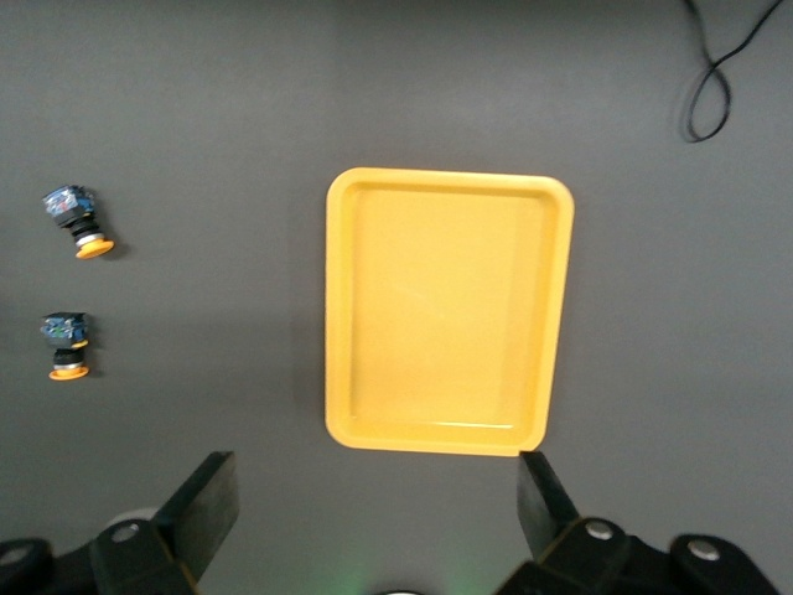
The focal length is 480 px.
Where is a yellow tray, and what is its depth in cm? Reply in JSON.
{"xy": [446, 322], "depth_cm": 57.2}
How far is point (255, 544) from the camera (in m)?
0.66
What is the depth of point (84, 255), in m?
0.55
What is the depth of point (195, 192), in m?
0.55
